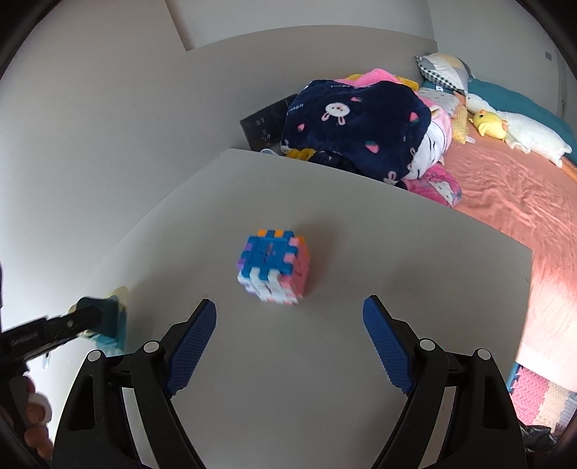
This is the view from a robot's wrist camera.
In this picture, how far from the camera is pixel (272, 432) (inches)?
Approx. 4.0 inches.
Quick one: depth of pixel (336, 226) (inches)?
Approx. 7.7 inches.
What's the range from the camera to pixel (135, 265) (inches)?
Approx. 9.6 inches.
